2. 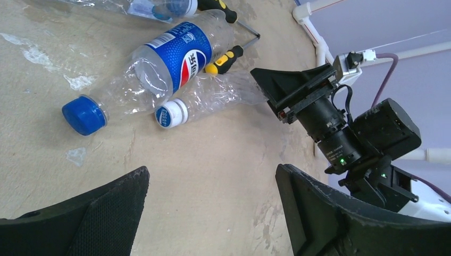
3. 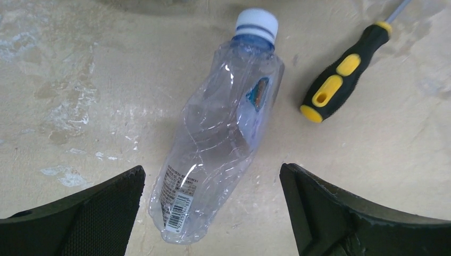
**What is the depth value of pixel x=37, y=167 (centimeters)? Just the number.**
18.4

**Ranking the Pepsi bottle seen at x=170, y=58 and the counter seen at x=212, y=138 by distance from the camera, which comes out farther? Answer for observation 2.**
counter

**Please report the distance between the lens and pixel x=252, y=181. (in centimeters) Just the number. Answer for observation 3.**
20.8

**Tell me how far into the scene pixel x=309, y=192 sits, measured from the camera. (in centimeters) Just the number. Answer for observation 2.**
9.8

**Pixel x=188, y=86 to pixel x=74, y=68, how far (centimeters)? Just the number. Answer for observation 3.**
9.2

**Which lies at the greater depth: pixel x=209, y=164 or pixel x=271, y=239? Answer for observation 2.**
pixel x=271, y=239

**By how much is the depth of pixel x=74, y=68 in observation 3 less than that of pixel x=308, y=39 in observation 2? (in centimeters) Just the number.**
54.4

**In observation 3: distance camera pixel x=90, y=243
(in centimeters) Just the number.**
8.3

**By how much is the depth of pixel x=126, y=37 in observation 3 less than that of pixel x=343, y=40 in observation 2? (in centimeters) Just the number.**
65.5

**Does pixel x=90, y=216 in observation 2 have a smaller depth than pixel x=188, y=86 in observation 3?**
Yes

